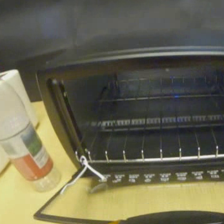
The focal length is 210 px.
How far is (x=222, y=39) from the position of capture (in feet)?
0.801

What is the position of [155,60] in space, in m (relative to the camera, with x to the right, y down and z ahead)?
(0.041, -0.058, 0.194)

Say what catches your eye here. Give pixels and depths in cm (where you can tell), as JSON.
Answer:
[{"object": "black electric oven", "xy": [182, 107]}, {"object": "plastic bottle", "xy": [15, 130], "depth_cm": 26.9}]

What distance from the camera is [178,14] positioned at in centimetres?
46.7

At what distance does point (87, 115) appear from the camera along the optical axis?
31.9cm

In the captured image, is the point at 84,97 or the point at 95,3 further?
the point at 95,3

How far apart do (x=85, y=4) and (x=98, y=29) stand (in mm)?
95

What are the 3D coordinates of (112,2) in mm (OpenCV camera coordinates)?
(-22, -328, 481)

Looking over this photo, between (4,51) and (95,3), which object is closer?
(95,3)

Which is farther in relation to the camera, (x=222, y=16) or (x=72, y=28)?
(x=72, y=28)

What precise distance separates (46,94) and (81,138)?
0.091 m

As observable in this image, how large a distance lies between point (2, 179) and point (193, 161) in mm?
374

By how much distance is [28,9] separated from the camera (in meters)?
0.513

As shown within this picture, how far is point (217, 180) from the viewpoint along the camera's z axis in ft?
0.817

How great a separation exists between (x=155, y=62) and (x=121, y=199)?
0.684ft

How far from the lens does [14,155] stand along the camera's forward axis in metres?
0.281

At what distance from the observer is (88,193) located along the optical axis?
0.956 ft

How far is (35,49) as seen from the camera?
578 millimetres
